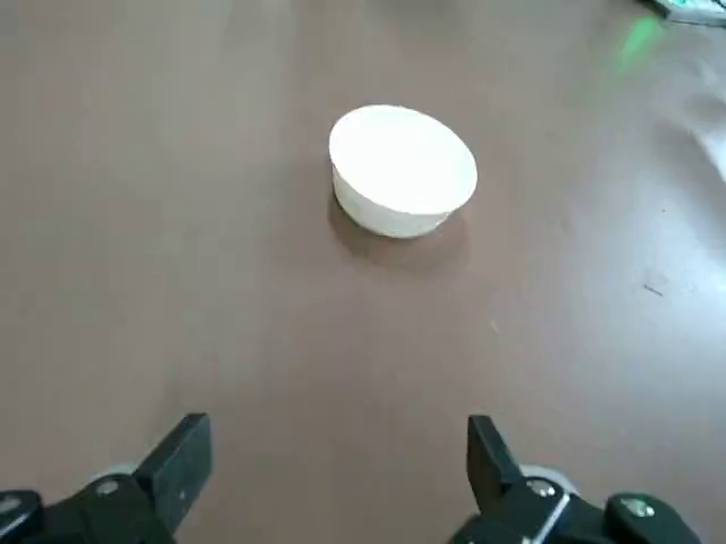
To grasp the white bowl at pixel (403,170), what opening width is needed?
11.6 cm
